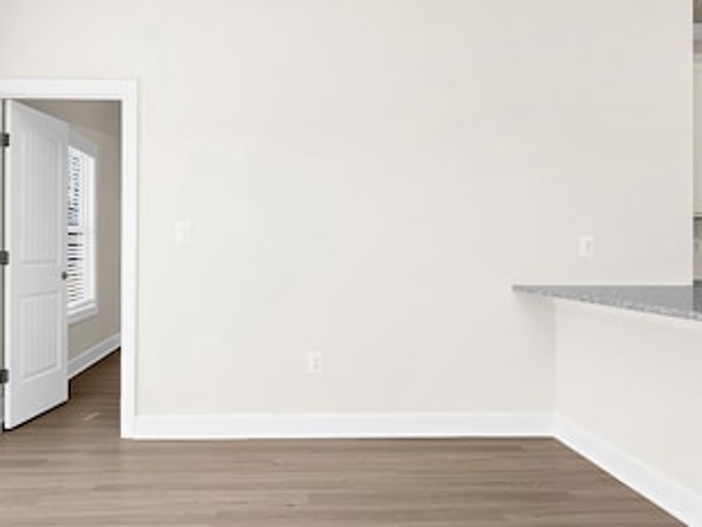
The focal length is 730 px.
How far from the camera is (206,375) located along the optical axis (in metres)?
4.17

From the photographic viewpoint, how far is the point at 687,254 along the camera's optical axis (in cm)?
438

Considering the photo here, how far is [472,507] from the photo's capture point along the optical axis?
3126 mm

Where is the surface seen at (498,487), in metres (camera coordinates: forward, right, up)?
(3.41, 0.67, -1.03)

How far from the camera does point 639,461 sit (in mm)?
3426

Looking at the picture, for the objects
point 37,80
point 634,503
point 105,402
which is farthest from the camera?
point 105,402

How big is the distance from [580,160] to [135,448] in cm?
300

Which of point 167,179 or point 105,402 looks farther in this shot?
point 105,402

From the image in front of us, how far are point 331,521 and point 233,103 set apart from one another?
7.80 feet

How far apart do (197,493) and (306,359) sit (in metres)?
1.19

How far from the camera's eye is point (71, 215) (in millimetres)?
6442

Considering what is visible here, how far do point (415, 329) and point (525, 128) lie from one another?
4.34 ft

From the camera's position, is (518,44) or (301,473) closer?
(301,473)

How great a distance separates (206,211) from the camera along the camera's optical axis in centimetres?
415

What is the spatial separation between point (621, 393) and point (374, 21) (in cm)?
241

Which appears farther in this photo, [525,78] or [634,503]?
[525,78]

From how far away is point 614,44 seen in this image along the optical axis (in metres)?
4.33

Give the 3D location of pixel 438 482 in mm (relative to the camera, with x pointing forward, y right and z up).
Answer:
(3449, 402, -1023)

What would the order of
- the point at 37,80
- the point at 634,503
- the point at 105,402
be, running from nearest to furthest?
the point at 634,503
the point at 37,80
the point at 105,402

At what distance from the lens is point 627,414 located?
11.7 feet

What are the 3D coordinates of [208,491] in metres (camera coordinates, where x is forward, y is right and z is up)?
(3.24, -0.64, -1.02)

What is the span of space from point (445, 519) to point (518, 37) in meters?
2.75

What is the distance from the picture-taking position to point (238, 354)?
4.18 meters
